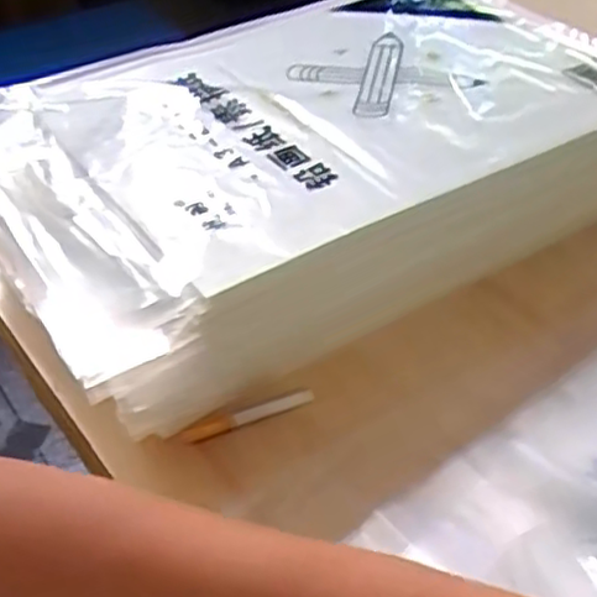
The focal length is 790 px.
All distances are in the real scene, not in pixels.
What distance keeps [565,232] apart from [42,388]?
392mm

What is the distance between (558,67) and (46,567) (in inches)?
21.93

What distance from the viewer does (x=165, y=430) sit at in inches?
18.15

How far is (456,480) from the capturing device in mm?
442

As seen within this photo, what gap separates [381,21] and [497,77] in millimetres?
136

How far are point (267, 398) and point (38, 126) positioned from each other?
0.248 meters

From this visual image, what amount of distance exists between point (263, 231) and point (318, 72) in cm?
22.9

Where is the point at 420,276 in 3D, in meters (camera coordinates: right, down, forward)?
(0.082, -0.015, 0.529)

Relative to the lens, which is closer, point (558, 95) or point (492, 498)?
point (492, 498)

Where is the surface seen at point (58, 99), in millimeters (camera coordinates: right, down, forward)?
(-174, -143, 595)

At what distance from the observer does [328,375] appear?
50.3 cm

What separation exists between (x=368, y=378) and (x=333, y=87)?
25.1cm

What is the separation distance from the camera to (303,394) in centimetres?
49.6

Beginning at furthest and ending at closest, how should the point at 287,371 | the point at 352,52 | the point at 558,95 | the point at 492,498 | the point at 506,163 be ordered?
the point at 352,52
the point at 558,95
the point at 506,163
the point at 287,371
the point at 492,498

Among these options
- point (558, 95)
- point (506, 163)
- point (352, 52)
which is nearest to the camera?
point (506, 163)

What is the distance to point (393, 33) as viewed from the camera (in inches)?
27.46

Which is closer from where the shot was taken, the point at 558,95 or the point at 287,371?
the point at 287,371

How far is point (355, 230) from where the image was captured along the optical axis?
48.0cm

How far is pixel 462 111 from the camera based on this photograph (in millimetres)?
582

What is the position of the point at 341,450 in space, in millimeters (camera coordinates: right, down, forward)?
(26, 91, 463)

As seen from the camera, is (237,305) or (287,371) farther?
(287,371)

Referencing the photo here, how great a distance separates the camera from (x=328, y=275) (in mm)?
483

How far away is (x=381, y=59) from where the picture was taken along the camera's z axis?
0.653 metres
